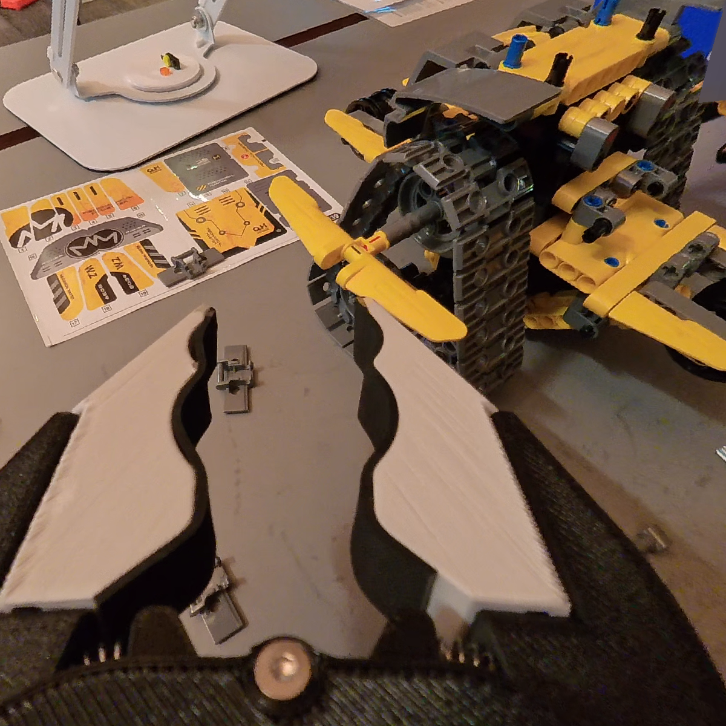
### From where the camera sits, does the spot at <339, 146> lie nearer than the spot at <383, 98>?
nope

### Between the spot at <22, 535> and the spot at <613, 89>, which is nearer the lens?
spot at <22, 535>

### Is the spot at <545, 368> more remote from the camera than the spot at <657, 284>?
yep

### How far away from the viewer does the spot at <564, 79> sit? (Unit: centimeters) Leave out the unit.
16.3

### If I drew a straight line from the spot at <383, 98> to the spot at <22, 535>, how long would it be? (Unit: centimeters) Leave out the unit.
25.1

